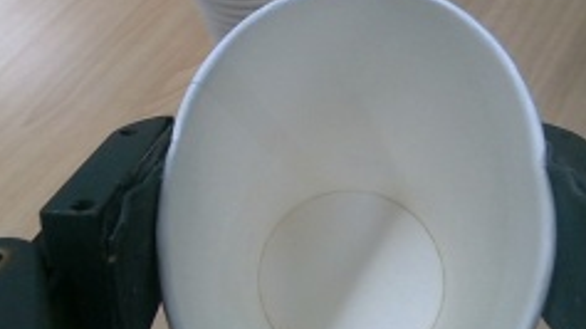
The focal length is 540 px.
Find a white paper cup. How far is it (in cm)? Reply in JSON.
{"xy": [354, 226], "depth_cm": 14.1}
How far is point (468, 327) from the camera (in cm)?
10.0
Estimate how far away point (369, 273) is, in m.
0.132
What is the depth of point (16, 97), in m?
0.299
